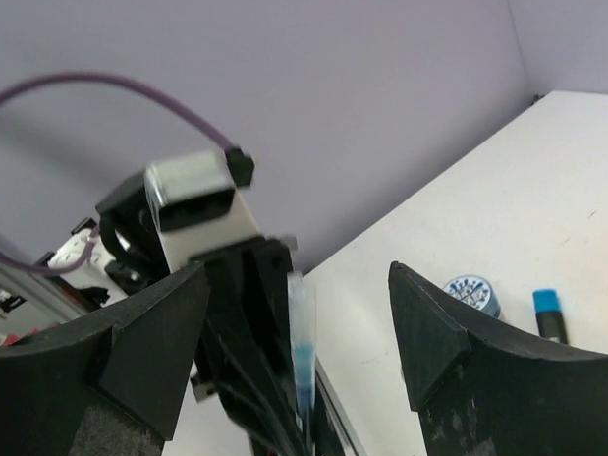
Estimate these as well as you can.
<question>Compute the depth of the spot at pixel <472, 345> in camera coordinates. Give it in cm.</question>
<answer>approximately 7.3 centimetres</answer>
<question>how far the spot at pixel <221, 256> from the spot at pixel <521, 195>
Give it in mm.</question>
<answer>approximately 567 millimetres</answer>
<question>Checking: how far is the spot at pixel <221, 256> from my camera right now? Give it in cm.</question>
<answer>approximately 21.9 centimetres</answer>
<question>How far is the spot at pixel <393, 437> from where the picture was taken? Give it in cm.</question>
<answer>approximately 44.4 centimetres</answer>
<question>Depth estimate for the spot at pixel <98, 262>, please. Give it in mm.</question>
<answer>approximately 403 millimetres</answer>
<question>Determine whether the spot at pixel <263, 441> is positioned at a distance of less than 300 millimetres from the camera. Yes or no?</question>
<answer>yes</answer>
